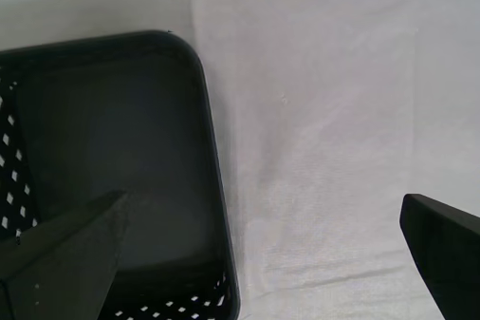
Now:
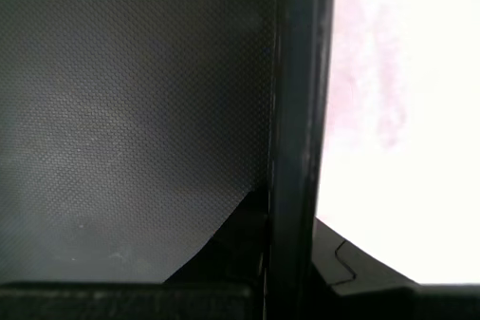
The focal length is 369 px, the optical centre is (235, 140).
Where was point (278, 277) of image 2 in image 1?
on the gripper
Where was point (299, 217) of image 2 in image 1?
on the gripper
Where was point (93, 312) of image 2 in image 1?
on the gripper
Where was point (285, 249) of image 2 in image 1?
on the gripper
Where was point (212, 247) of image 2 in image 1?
on the gripper
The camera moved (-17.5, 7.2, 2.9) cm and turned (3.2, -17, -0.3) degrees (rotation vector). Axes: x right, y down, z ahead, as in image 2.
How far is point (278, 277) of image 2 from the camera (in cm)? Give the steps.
In image 1: it moves with the camera, so can't triangulate
Depth: about 7.7 cm
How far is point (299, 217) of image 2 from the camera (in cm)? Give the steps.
In image 1: it moves with the camera, so can't triangulate
Depth: about 7.2 cm
